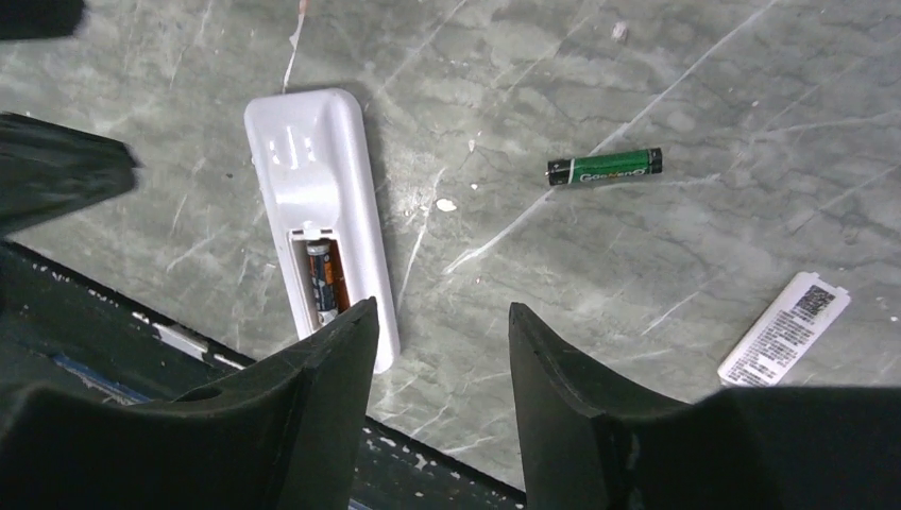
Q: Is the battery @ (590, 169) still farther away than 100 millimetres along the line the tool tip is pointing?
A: no
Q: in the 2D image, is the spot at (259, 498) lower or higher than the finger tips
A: lower
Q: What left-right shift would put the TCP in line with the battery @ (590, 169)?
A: right: 5.6 centimetres
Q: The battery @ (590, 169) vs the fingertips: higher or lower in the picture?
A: higher
